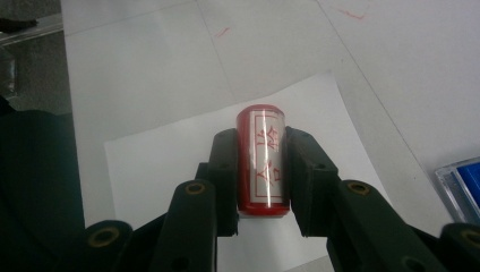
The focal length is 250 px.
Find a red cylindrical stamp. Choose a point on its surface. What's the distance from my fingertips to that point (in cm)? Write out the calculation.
Where the fingertips would meet: at (259, 150), depth ≈ 11.2 cm
Red cylindrical stamp: at (264, 201), depth ≈ 8.4 cm
Ahead = object depth − fingertip depth = 8.4 − 11.2 = -2.8 cm
Right of the fingertips ≈ 0.0 cm
Down from the fingertips ≈ 1.6 cm
Total distance = √(ahead² + right² + down²) = √((-2.8)² + 0.0² + 1.6²) = 3.2 cm
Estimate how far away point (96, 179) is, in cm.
14.9
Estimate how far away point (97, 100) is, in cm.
16.9
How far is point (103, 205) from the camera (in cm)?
14.4
